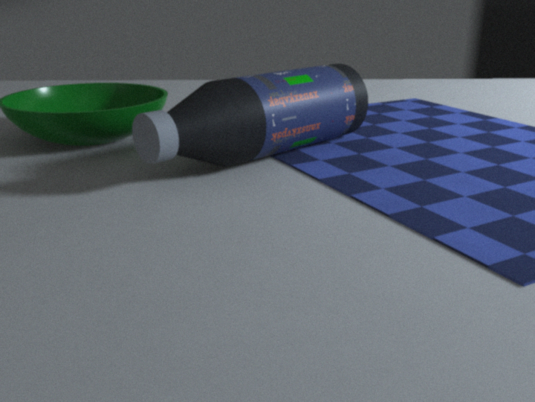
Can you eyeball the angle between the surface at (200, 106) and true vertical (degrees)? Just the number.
51
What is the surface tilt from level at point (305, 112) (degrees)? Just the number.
82
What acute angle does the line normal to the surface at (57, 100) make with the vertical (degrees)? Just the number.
57
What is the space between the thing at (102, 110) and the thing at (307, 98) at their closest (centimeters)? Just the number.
4.6
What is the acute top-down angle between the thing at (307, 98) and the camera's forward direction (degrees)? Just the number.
47
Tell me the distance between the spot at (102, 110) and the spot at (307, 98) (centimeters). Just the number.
14.1
